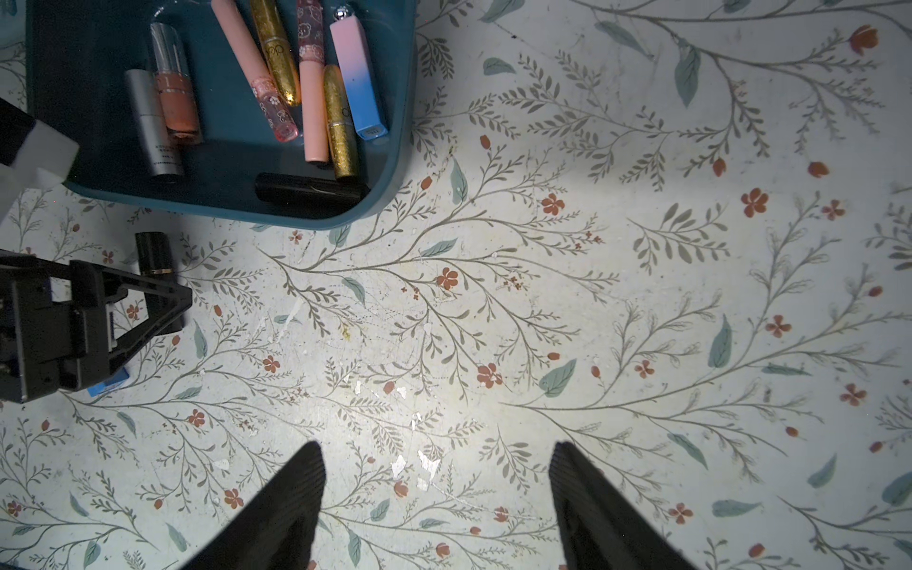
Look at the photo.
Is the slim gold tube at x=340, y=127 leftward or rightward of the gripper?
Left.

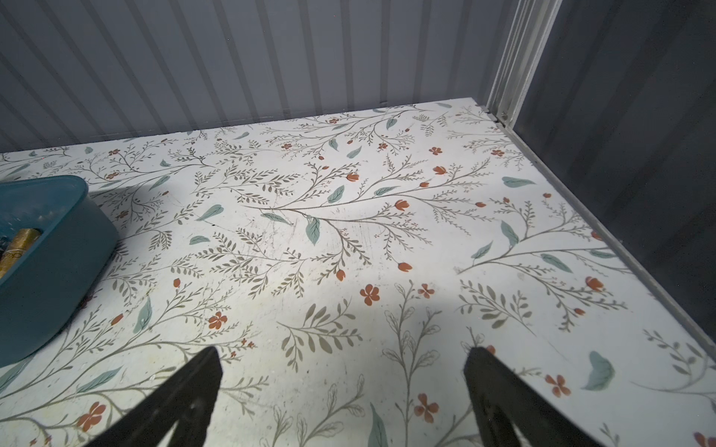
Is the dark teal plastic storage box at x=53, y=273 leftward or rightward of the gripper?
Left.

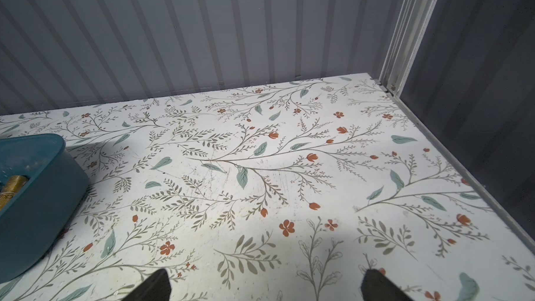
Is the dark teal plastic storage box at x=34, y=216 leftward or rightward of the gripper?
Left.

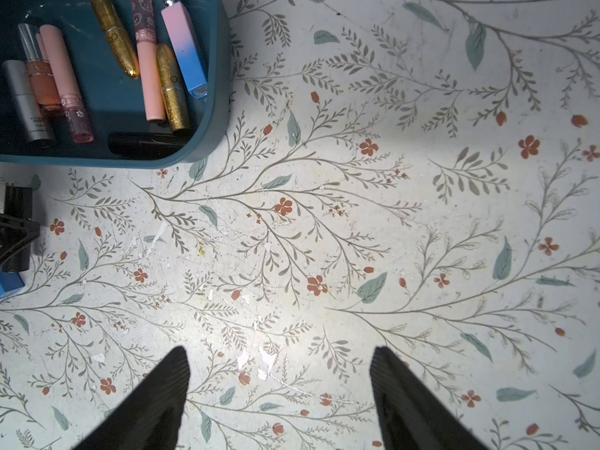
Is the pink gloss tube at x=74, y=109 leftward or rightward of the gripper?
Left.

